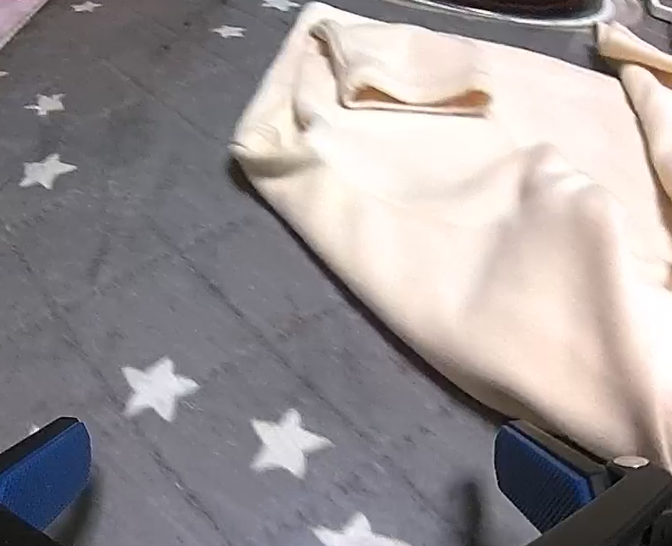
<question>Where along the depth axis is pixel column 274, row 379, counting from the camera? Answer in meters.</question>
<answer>0.194 meters</answer>
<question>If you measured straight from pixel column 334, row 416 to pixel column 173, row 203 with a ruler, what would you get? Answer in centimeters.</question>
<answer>11.6 centimeters</answer>
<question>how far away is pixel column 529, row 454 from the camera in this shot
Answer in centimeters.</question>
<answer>12.4 centimeters</answer>
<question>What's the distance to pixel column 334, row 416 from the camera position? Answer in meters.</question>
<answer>0.187 meters</answer>
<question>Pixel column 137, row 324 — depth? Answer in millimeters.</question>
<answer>206 millimeters</answer>
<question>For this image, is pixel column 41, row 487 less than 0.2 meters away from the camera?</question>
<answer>yes</answer>
